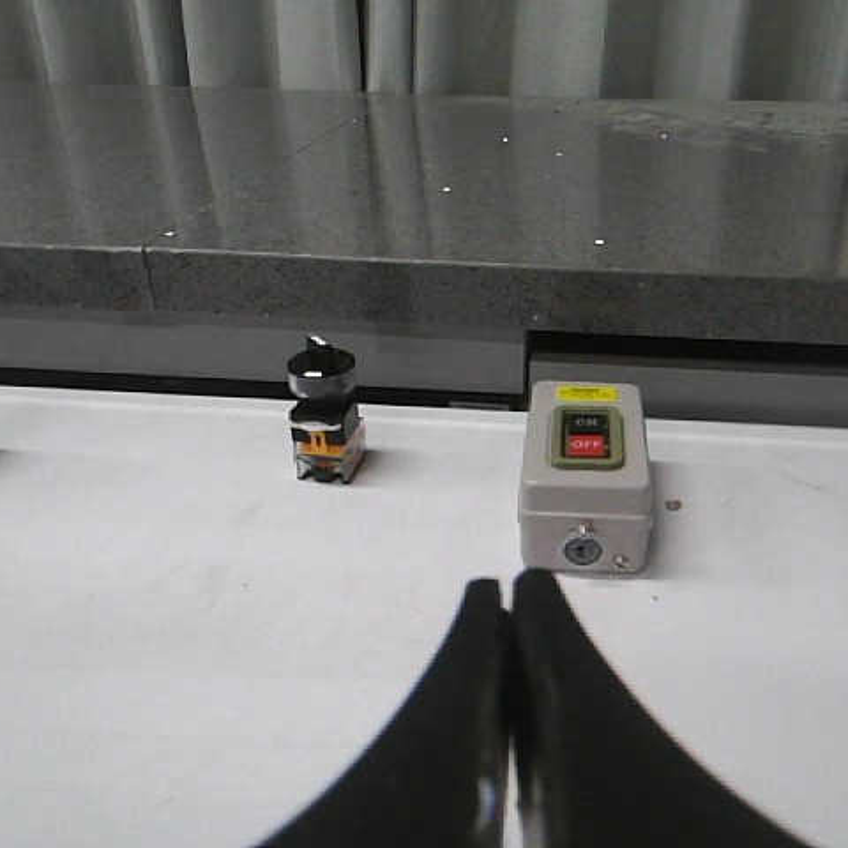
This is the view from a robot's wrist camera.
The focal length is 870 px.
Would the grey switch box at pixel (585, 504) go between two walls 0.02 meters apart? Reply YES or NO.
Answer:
NO
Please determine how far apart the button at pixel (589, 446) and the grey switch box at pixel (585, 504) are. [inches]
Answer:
1.2 inches
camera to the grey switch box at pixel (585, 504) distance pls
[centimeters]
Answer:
37.9 centimeters
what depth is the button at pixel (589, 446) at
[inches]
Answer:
15.7 inches
